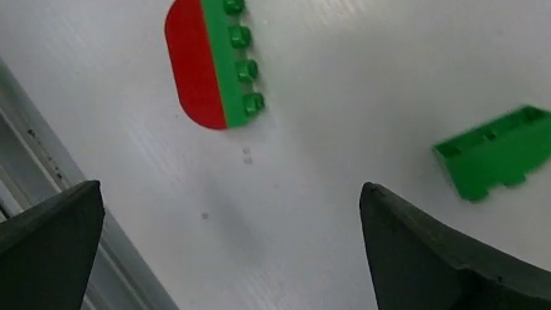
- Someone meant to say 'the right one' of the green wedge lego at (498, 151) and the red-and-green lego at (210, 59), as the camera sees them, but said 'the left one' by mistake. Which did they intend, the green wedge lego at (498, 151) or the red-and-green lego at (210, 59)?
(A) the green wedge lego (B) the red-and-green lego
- A
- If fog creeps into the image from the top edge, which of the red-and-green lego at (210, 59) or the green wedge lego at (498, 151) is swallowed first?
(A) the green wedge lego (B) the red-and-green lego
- B
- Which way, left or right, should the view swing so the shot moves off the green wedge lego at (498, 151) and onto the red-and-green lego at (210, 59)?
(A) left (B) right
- A
